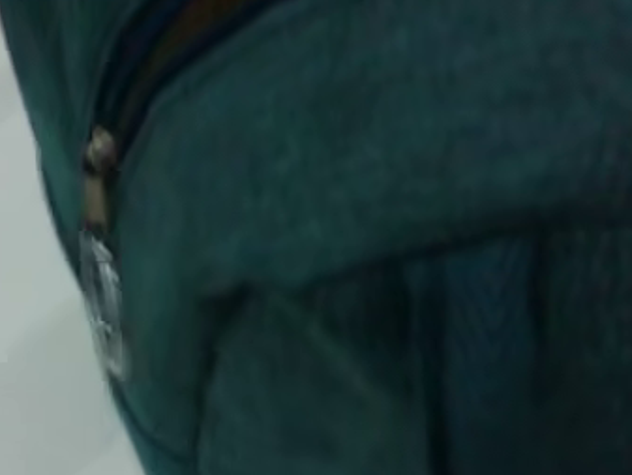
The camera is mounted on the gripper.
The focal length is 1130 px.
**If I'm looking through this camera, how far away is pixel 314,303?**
~17.5 centimetres

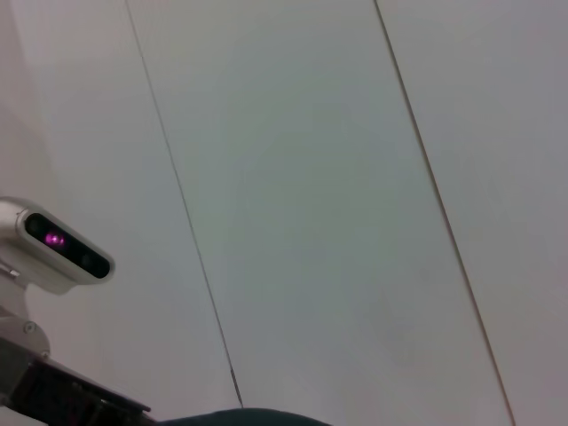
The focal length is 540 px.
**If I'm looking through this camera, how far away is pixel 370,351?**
~53.8 centimetres

